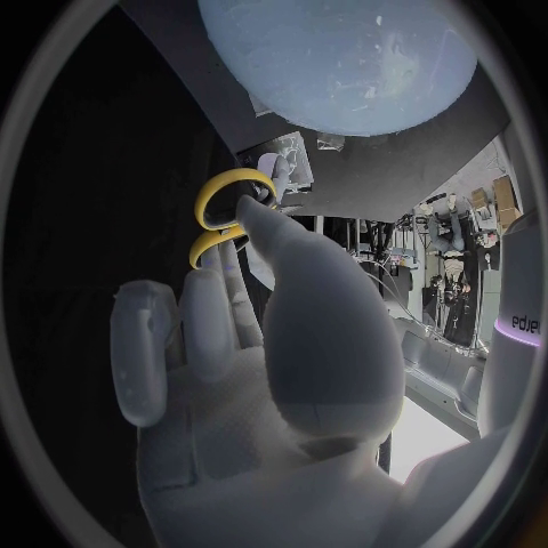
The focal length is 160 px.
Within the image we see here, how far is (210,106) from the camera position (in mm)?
206

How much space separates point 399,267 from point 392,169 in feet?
4.76

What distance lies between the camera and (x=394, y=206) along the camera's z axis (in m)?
0.42

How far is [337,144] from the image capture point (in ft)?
0.87

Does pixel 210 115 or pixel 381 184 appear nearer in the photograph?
pixel 210 115

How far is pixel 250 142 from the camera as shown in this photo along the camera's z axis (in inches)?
11.71

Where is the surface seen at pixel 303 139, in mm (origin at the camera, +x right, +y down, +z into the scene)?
(71, -227, 277)

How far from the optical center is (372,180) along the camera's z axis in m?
0.34

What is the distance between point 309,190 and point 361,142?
18.9 cm

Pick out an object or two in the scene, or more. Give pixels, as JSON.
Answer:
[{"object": "balloon", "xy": [343, 58]}]

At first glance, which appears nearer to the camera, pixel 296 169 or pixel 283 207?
pixel 296 169

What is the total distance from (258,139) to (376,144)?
0.26 metres

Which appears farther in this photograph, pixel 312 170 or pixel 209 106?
pixel 312 170

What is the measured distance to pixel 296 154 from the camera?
31.6cm

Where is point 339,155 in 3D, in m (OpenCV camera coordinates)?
(0.162, -0.217, 0.296)

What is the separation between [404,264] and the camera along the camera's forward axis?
117.4 cm

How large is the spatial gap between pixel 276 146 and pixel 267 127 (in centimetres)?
5.2

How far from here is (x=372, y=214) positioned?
0.51 m
